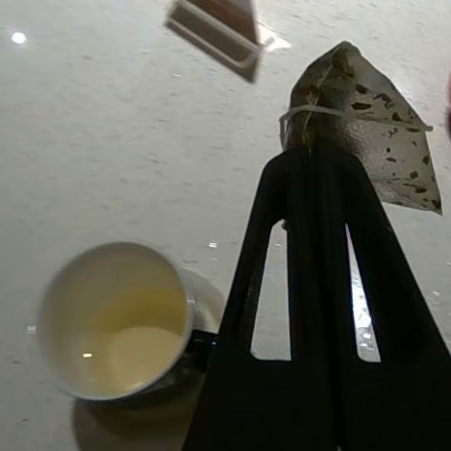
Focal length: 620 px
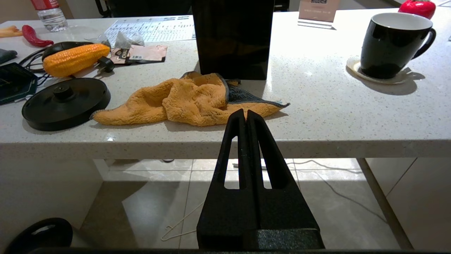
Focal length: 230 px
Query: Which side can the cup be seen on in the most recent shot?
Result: Right
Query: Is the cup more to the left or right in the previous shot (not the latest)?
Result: Left
